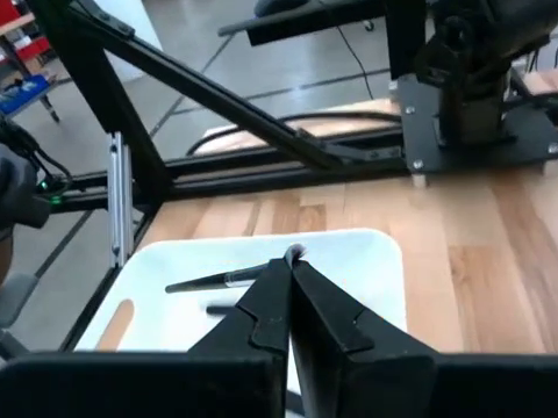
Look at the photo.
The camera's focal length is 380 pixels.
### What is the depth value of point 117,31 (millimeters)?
354 mm

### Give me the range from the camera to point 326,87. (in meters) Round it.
2.43 m

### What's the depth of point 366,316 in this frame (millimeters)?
72 mm

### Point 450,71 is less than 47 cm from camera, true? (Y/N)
Y

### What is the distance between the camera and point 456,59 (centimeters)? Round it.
31 cm

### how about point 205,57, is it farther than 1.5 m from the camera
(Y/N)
Y

